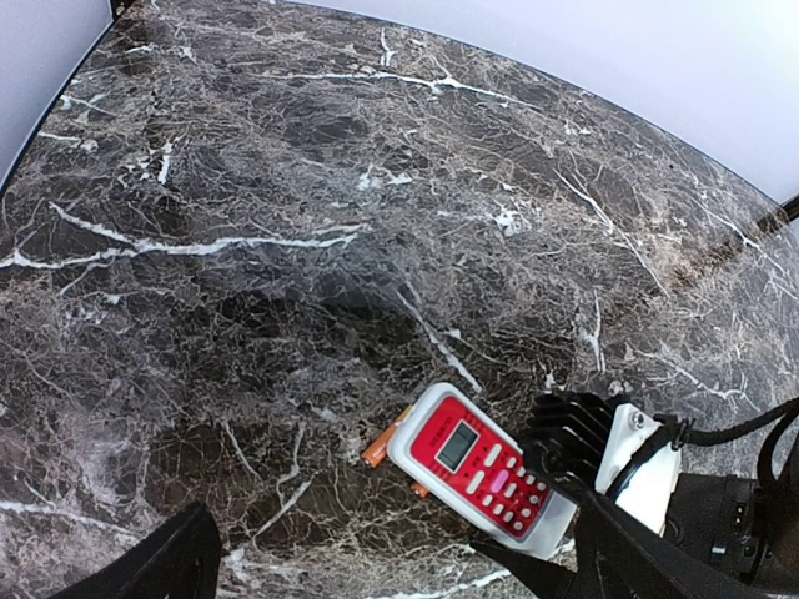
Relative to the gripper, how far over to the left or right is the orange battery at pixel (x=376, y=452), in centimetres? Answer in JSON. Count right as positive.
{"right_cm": -1}
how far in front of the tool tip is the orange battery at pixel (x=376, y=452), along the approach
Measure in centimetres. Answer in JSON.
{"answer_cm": 11}
